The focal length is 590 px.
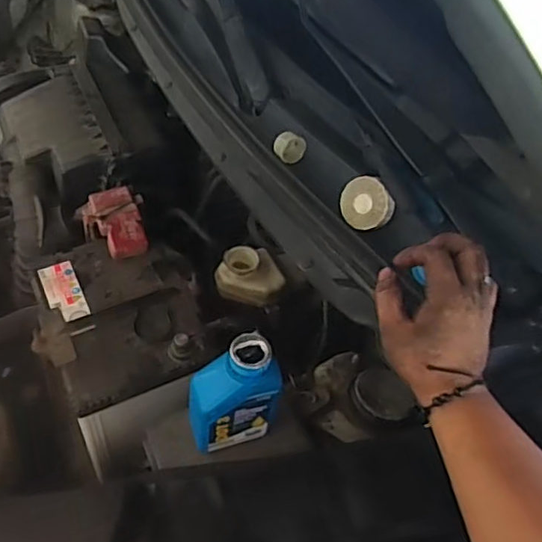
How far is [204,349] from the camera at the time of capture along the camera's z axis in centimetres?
64.6

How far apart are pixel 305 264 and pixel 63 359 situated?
299mm

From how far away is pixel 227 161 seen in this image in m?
0.779

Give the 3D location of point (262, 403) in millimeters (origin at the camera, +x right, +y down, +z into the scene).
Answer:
(-9, 116, 528)

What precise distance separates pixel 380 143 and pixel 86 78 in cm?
50.3

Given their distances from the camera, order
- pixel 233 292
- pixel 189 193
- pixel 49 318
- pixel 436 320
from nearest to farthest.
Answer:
pixel 436 320
pixel 49 318
pixel 233 292
pixel 189 193

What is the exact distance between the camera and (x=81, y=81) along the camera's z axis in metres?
0.882

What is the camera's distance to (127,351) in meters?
0.647

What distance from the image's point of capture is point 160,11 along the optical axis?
2.970ft

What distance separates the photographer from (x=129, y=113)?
0.846 meters

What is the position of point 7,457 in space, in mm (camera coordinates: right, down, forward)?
(-328, 232, 718)

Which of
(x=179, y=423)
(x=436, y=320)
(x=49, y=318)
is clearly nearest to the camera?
(x=436, y=320)

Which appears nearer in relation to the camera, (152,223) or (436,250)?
(436,250)

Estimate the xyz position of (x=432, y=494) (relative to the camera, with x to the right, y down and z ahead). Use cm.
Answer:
(12.8, 17.8, 49.8)

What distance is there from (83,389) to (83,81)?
510 millimetres

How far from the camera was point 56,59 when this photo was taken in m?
1.278

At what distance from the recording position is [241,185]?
0.760 m

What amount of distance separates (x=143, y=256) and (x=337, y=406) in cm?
29.5

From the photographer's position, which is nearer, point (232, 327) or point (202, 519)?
point (202, 519)

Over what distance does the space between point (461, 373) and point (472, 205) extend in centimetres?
18.0

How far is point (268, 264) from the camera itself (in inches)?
30.99

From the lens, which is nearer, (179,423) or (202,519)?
(202,519)

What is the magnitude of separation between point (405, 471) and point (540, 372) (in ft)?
0.507
